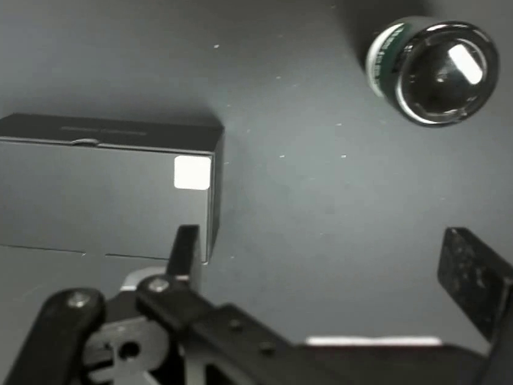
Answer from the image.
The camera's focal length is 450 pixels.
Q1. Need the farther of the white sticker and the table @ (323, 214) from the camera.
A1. The table.

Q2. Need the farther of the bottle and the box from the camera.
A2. The box.

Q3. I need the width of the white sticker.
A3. 0.03 metres.

